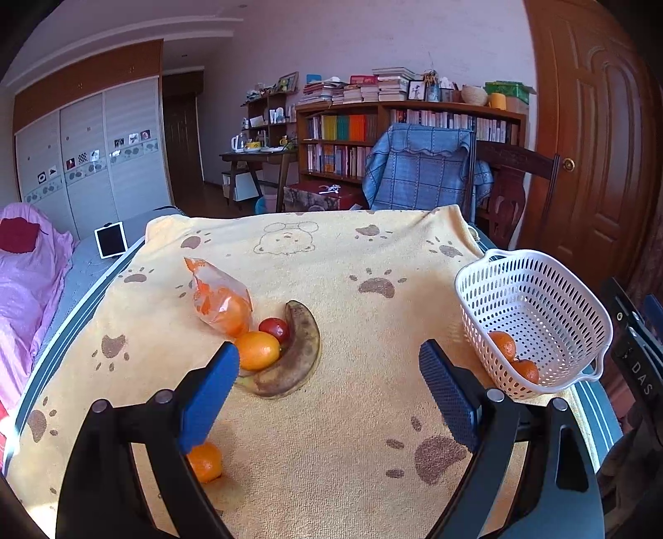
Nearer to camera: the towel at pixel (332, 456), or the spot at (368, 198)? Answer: The towel at pixel (332, 456)
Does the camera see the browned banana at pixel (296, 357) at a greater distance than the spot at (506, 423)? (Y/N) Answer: Y
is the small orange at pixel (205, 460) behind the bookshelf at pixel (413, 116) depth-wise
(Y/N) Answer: N
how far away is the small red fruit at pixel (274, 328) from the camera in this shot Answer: 0.246m
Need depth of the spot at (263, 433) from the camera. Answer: 0.173m
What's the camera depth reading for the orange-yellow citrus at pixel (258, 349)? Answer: 0.212m
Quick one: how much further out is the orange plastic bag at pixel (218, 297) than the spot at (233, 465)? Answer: 0.072m
